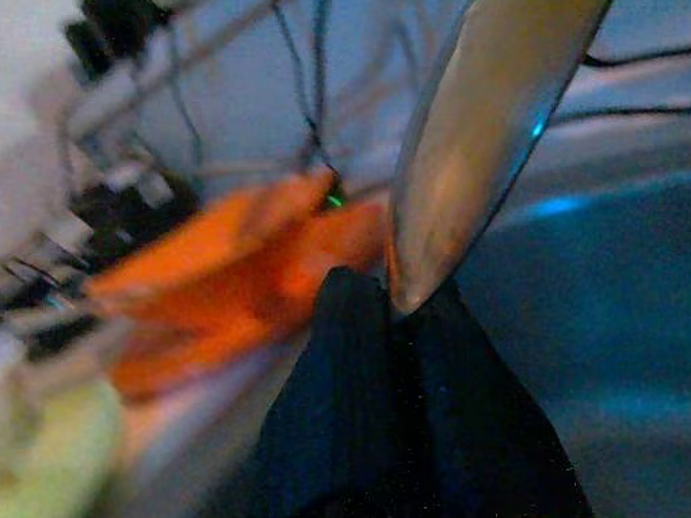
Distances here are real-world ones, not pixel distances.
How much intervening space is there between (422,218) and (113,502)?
0.240 m

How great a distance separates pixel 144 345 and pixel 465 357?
37.6 centimetres

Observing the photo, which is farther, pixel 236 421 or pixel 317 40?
pixel 317 40

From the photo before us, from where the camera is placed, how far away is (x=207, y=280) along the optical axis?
332mm

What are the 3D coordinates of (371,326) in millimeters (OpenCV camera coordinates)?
(4, 9, 77)

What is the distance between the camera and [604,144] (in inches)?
14.02

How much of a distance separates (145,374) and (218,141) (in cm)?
33.4

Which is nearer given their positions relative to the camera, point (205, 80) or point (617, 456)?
point (617, 456)

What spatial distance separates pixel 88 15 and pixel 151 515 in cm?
68.1

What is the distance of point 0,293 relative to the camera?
2.373ft

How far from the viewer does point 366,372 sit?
0.069 m

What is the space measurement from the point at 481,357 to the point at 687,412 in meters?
0.327

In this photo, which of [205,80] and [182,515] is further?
[205,80]

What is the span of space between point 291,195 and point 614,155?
0.229 meters

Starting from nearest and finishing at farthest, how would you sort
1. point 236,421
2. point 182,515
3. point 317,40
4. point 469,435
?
point 469,435, point 182,515, point 236,421, point 317,40

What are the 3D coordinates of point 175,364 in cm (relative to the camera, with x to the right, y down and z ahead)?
(-11.0, 6.8, 35.5)

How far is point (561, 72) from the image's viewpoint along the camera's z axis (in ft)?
0.240

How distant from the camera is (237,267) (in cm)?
33.5

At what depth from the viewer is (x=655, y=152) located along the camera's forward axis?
315 mm

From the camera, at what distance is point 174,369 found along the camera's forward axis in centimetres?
35.0

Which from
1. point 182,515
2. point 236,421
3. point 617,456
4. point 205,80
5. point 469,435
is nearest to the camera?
point 469,435

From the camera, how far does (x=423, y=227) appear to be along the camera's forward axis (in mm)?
80

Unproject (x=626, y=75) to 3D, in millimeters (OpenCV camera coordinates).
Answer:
(181, -118, 344)
